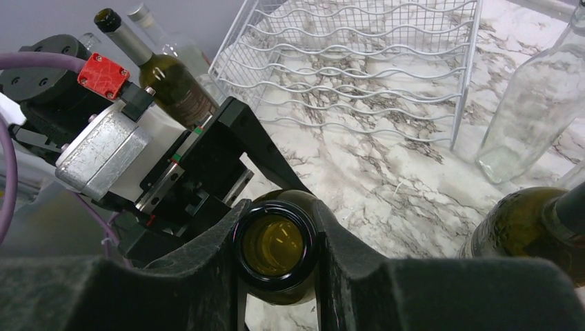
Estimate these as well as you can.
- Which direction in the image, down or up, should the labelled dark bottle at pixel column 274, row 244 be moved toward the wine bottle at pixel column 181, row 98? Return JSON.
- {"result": "up"}
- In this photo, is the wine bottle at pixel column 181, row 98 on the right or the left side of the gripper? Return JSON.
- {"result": "left"}
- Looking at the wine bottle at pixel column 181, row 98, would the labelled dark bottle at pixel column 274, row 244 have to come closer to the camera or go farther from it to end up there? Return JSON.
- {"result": "farther"}
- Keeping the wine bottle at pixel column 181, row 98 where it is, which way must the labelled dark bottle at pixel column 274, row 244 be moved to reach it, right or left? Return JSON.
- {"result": "left"}
